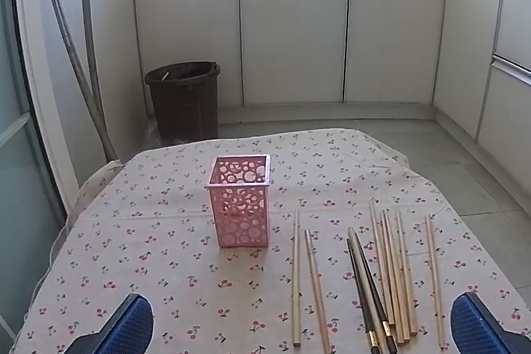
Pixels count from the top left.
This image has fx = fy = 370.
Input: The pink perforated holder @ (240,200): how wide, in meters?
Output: 0.071 m or so.
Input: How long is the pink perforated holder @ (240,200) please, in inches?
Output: Approximately 4.8 in.
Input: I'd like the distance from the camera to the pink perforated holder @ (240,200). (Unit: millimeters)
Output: The pink perforated holder @ (240,200) sits about 447 mm away.
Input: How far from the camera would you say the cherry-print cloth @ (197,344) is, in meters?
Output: Close to 0.355 m.
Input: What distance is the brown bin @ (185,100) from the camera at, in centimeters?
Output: The brown bin @ (185,100) sits about 110.6 cm away.
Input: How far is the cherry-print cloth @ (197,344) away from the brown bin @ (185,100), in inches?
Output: They're about 36.2 in apart.
